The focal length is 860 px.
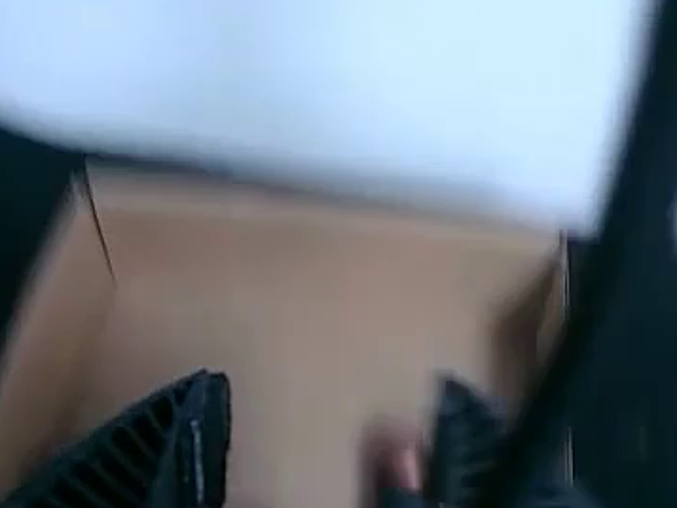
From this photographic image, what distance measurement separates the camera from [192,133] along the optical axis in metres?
0.314

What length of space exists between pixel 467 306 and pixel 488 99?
6.6 cm

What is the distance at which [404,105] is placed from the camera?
28.7 cm

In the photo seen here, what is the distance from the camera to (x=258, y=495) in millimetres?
250

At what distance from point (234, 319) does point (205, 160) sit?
0.071 metres

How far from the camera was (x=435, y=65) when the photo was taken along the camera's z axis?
273mm

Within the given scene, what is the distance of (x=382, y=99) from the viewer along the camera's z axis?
0.944 ft

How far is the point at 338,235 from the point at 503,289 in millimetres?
54

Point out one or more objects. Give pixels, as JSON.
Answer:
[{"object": "dark cable", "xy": [643, 199]}]

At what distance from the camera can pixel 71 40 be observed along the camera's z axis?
0.291 meters

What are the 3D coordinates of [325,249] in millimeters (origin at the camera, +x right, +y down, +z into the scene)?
(-4, -1, 271)

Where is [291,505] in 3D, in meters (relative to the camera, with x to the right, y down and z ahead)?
(-0.014, 0.073, 0.249)

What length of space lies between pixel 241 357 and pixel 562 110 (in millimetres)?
127

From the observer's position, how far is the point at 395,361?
0.901 feet

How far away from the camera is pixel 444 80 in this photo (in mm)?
277
